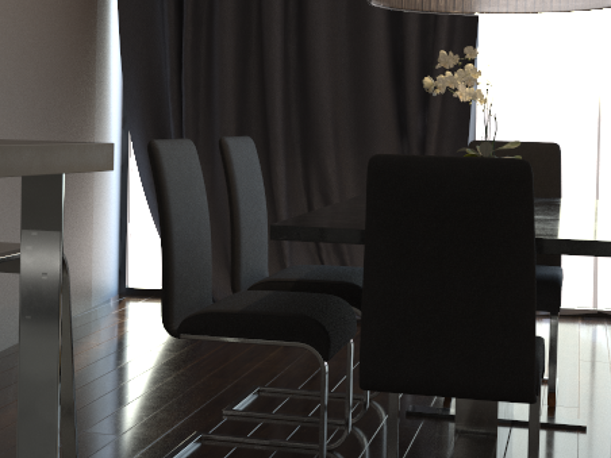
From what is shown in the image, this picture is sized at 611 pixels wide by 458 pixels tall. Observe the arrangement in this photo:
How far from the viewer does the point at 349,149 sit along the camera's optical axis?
251 inches

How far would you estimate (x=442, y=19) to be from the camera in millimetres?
6160

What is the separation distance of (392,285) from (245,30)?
150 inches

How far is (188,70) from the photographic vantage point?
633 centimetres

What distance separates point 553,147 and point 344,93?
1.79 m

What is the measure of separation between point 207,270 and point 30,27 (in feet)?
6.74

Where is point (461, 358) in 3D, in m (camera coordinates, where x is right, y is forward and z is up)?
(0.36, 2.75, -0.30)

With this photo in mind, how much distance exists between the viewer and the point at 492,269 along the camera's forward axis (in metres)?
2.71

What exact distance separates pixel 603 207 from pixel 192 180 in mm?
1427

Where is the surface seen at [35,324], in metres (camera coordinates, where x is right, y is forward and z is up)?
(-0.40, 1.78, -0.14)

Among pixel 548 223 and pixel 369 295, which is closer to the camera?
pixel 369 295

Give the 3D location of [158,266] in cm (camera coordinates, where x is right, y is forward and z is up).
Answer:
(-84, 681, -21)

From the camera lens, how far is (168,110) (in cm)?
654

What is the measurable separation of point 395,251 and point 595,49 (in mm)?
3899

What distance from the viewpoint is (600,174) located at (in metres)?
6.34

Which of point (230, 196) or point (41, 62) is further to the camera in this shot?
point (41, 62)

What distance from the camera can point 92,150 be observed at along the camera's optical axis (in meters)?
1.68

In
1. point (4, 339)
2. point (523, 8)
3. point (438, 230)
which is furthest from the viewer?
point (4, 339)

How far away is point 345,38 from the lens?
632 cm

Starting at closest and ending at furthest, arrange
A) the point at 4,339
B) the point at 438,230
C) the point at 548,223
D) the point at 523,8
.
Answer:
the point at 438,230, the point at 548,223, the point at 523,8, the point at 4,339

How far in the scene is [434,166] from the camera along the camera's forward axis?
8.77ft

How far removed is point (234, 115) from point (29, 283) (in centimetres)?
457

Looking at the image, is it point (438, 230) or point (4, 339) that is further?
point (4, 339)
